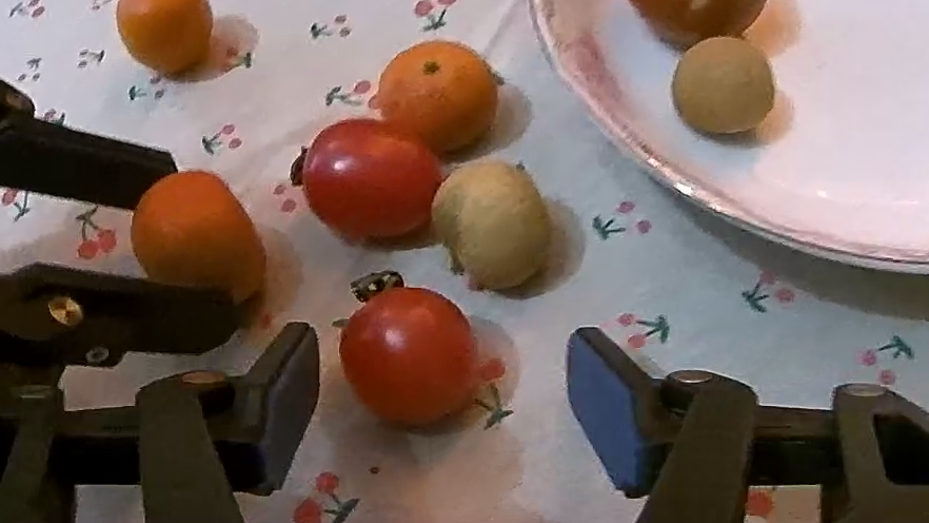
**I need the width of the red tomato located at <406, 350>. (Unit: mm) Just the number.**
26

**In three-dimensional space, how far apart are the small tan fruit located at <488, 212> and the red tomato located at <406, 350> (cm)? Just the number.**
4.3

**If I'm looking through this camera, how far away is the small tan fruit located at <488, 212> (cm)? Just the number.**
17.3

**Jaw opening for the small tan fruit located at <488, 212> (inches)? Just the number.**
0.9

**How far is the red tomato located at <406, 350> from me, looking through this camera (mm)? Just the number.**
141

